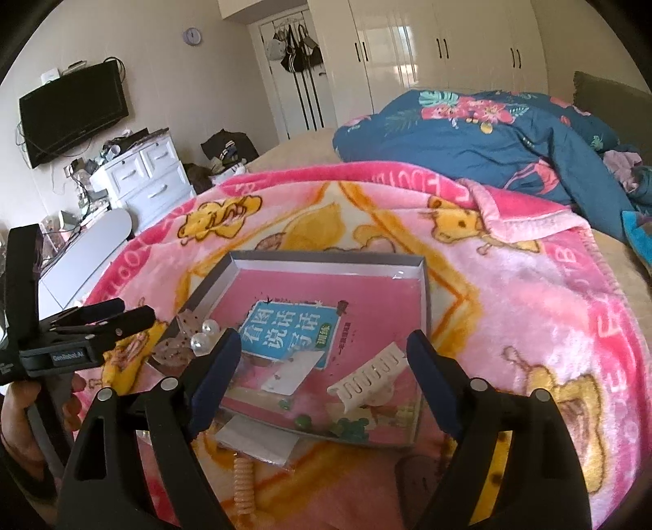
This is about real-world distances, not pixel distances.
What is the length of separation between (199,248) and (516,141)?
716 millimetres

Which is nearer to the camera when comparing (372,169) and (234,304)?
(234,304)

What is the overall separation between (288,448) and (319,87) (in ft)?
11.08

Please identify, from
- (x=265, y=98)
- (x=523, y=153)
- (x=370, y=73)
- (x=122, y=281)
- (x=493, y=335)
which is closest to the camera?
(x=493, y=335)

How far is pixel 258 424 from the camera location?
196 mm

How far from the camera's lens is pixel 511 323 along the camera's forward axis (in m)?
0.22

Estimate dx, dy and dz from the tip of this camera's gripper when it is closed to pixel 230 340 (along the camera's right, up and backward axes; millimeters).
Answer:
(-43, 4, 26)

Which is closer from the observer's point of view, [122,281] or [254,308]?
[254,308]

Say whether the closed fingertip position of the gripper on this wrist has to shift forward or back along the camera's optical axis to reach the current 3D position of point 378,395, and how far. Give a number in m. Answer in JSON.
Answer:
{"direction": "forward", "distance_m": 0.077}

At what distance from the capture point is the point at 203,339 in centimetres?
24.1

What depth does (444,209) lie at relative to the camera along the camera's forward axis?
394mm

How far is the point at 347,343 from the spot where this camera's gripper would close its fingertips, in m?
0.14

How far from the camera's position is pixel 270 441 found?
177mm

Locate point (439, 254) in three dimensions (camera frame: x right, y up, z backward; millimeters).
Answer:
(169, 20, -339)

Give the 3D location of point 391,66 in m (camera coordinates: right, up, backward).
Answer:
(0.648, 1.927, -1.756)

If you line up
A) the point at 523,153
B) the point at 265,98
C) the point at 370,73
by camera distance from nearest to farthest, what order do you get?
1. the point at 523,153
2. the point at 370,73
3. the point at 265,98

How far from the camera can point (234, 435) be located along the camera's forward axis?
0.18 metres

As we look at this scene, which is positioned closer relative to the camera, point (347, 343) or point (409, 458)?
point (409, 458)

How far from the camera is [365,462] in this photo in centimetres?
16.2

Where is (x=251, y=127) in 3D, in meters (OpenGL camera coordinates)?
(-0.864, 1.667, -2.558)

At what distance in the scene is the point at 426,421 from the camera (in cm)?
18.2

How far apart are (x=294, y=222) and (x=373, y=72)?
2.31 meters

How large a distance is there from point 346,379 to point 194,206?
24.33 inches

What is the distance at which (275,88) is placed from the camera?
265.8 centimetres

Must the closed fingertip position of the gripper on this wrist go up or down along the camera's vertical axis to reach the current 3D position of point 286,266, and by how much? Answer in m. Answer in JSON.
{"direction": "up", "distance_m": 0.039}

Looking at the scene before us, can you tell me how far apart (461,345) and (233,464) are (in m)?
0.26

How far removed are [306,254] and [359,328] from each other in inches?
5.27
